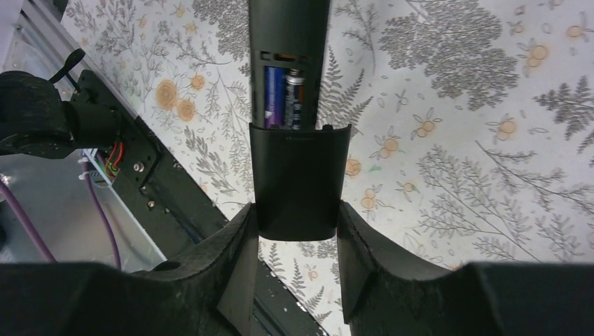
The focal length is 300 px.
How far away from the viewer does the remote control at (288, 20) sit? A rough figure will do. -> Maybe 0.14 m.
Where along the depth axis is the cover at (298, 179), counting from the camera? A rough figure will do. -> It's 0.13 m away.
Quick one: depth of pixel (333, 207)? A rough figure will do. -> Somewhere near 0.14 m.
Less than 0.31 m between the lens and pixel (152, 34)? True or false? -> false
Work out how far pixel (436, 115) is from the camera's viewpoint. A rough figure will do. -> Estimated at 0.27 m.
